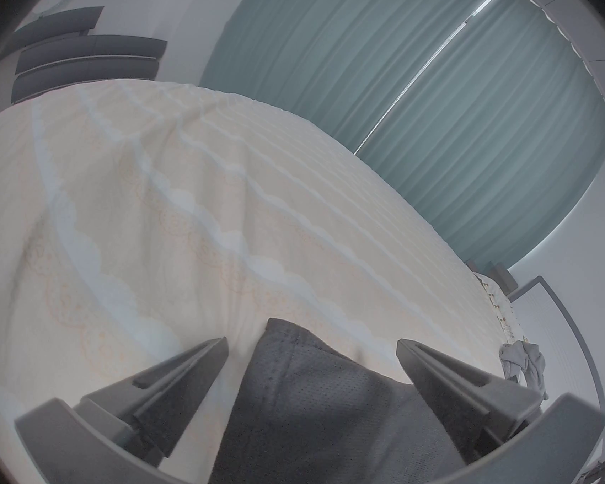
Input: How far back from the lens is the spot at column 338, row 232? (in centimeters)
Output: It's roughly 20.0cm from the lens.
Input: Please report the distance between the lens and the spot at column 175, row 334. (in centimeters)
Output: It's about 6.4cm away.
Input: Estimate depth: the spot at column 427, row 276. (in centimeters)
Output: I'd say 27.8cm.
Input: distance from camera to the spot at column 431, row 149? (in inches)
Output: Close to 40.6in.
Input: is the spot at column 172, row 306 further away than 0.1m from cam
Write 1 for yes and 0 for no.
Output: 0
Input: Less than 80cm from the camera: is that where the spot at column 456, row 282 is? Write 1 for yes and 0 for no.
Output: 1
